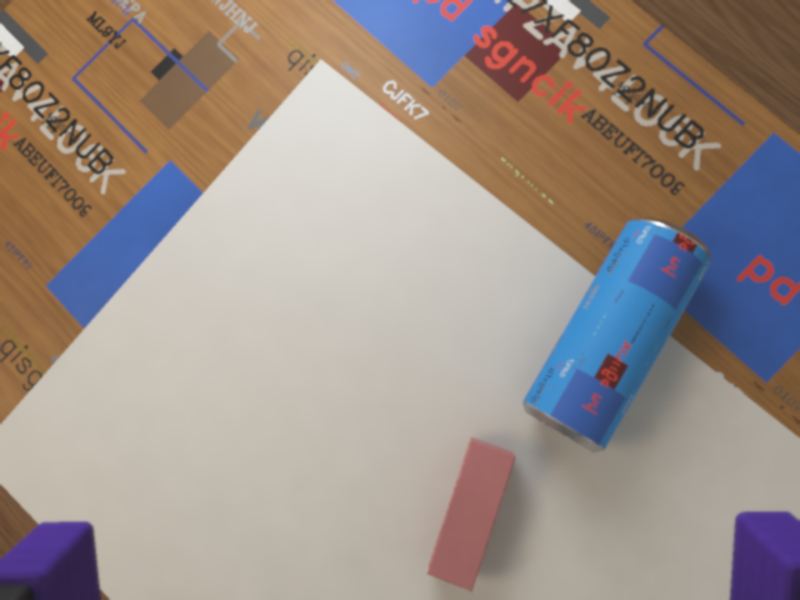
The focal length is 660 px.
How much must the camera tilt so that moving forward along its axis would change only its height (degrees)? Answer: About 10°.
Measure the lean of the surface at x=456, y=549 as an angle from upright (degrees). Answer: About 90°.
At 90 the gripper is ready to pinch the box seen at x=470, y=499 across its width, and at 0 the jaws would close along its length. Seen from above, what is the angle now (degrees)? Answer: About 70°.
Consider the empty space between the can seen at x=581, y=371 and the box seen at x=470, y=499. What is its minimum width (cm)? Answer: About 2.5 cm.
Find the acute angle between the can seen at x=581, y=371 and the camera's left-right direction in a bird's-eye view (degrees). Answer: About 59°.
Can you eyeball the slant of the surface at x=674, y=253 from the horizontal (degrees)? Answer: About 4°.
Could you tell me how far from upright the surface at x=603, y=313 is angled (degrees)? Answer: About 56°.
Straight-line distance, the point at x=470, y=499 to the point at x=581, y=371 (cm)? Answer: About 9.8 cm.
